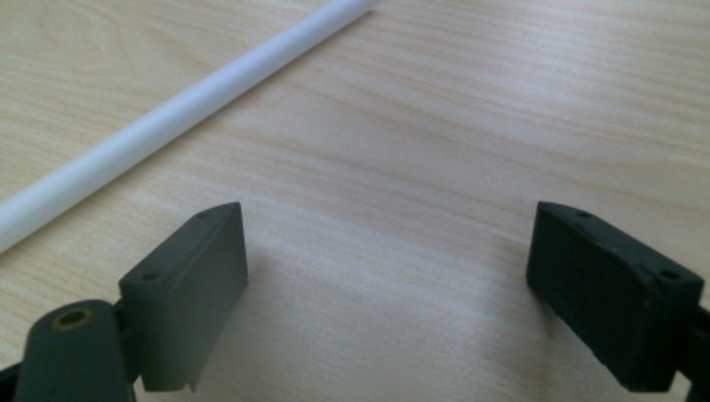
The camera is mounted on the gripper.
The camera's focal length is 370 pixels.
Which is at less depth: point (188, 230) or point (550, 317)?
point (188, 230)
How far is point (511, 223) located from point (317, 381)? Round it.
approximately 7 cm
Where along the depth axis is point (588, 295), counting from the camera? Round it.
approximately 7 cm
